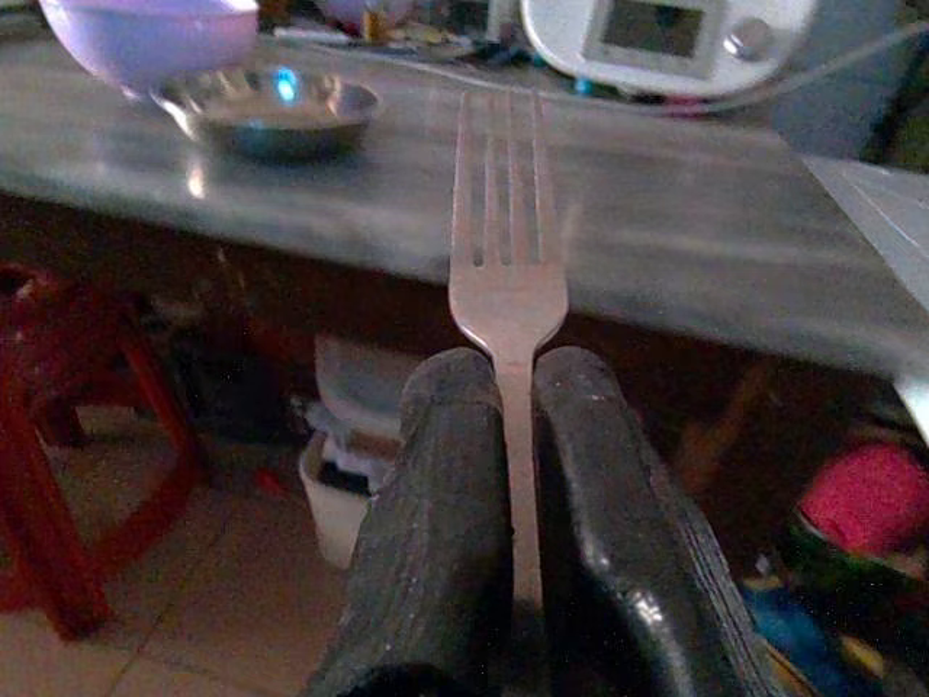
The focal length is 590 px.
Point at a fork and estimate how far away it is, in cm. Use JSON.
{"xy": [508, 298], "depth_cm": 11.7}
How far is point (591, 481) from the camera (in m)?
0.064
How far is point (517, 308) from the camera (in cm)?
11.5
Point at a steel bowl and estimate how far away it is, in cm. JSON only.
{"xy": [276, 112], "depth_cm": 40.9}
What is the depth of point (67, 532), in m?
0.729
